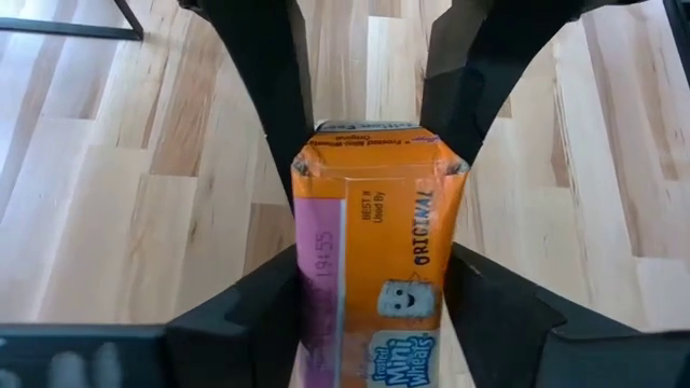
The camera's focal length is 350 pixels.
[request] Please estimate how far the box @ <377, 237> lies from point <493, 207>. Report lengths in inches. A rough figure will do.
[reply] ~9 inches
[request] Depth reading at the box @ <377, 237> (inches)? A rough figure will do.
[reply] ~3 inches
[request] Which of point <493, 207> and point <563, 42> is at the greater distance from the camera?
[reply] point <563, 42>
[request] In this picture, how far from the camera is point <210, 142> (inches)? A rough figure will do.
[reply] ~11 inches
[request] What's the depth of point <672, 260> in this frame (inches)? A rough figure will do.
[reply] ~11 inches
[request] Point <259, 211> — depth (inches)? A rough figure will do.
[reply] ~11 inches
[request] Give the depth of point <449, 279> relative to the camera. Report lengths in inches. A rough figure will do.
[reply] ~4 inches
